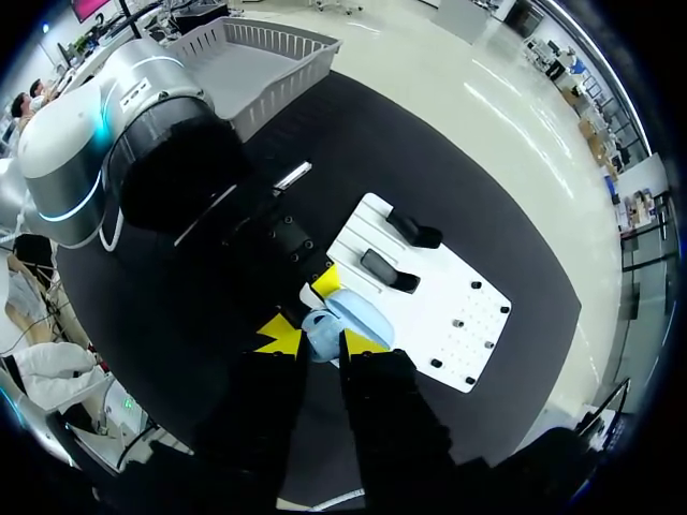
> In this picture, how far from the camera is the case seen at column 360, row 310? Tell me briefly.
Somewhere near 12.5 centimetres.
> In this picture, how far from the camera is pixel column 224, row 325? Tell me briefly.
Somewhere near 23.9 centimetres.
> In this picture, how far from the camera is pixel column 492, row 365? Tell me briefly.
Somewhere near 25.7 centimetres.
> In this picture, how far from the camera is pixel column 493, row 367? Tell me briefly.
Somewhere near 25.6 centimetres.
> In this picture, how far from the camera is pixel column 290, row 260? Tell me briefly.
Somewhere near 14.8 centimetres.
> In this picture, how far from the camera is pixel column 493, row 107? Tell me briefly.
Somewhere near 36.8 centimetres.
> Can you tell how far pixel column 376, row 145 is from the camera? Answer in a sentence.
It's roughly 29.6 centimetres from the lens.
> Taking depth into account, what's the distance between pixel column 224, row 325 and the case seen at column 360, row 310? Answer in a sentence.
The distance is about 19.0 centimetres.
